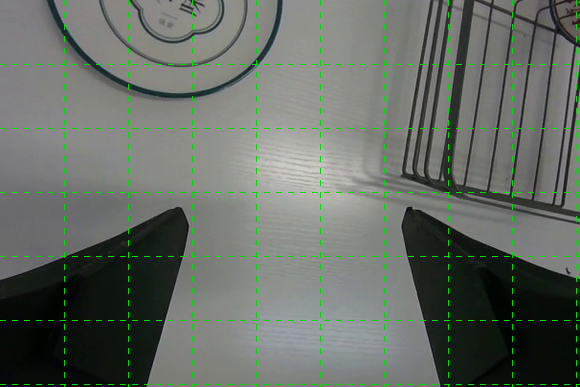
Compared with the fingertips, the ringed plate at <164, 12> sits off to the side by 11.2 cm to the left.
